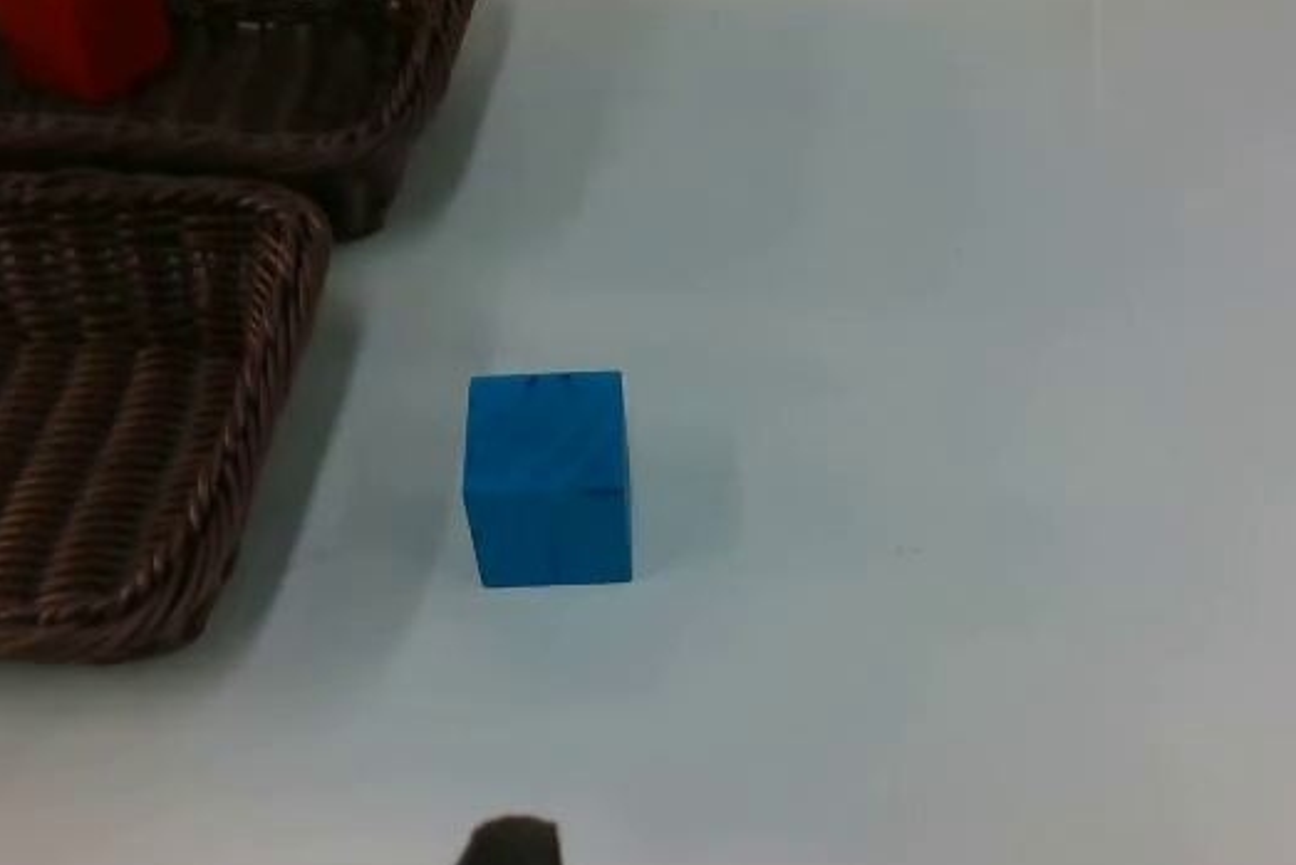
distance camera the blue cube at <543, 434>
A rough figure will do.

The blue cube at <543, 434> sits about 46 centimeters away.

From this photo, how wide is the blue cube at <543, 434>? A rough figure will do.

Just about 5 centimeters.

